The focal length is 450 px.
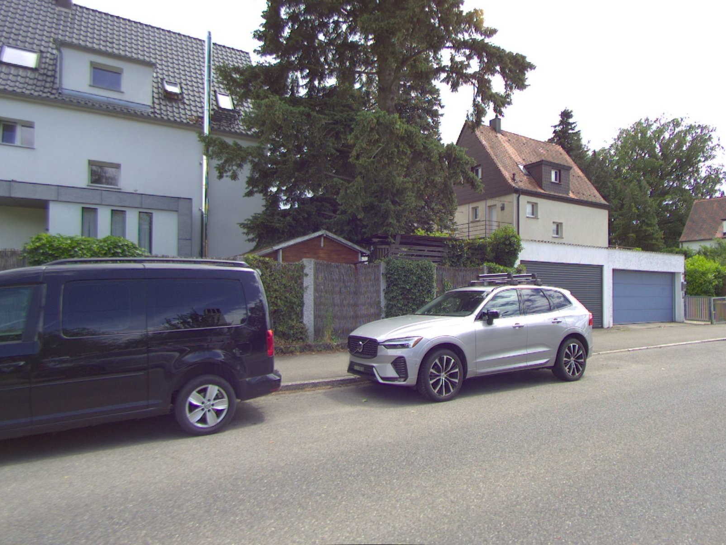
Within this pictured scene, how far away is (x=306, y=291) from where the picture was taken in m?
10.4

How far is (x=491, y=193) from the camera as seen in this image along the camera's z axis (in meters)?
26.2

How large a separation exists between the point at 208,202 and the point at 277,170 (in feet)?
13.8

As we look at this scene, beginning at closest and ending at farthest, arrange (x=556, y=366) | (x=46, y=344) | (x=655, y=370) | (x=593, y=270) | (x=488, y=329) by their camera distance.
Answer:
(x=46, y=344), (x=488, y=329), (x=556, y=366), (x=655, y=370), (x=593, y=270)

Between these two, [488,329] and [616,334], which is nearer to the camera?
[488,329]

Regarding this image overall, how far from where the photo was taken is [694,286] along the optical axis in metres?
21.8

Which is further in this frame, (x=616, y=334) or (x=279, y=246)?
(x=616, y=334)

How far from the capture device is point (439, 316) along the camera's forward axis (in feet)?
21.5

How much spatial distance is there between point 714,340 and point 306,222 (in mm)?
12923

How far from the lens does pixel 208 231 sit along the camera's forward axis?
16786mm

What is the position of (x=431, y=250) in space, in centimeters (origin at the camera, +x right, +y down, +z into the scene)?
(207, -66, 1345)

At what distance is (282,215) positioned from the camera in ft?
46.0

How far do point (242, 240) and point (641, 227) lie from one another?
39.9 metres

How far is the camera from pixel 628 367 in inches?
336

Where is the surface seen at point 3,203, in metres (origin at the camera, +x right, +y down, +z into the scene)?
(-10.84, -1.99, 13.93)

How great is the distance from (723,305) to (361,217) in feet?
58.7

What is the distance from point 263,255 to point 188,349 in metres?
5.13

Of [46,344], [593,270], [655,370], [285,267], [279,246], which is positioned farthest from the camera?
[593,270]

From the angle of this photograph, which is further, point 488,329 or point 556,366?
point 556,366

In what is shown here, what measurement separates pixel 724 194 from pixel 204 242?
187 ft

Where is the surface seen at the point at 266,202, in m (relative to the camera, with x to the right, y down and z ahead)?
(-3.20, -2.23, 14.99)

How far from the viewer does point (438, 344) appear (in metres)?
6.35

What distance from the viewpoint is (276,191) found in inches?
609
